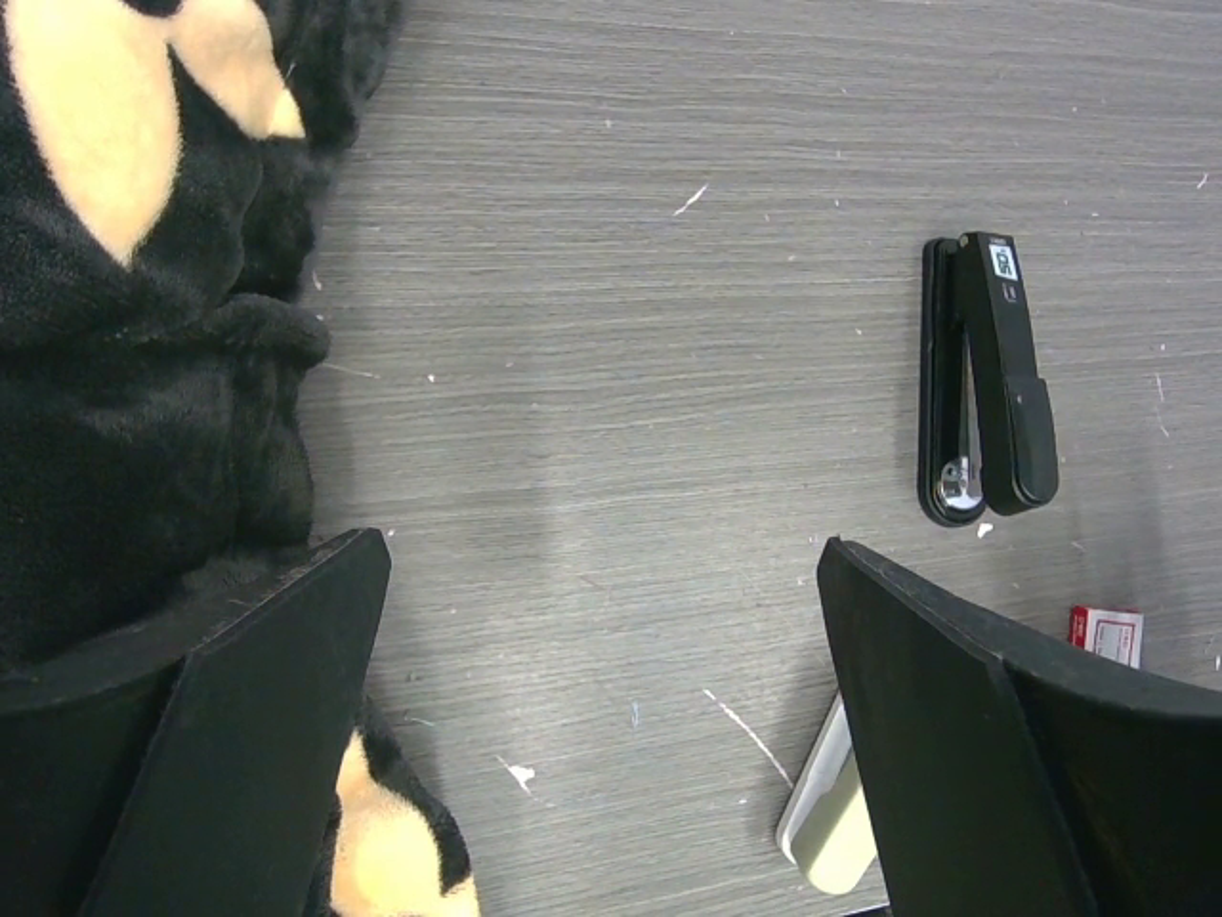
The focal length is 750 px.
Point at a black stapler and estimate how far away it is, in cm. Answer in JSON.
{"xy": [986, 409], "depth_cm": 36.8}
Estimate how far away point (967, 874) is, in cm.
8.8
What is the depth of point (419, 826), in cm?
26.5
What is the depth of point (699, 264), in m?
0.381
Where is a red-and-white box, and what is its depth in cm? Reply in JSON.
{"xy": [1104, 631], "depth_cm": 42.9}
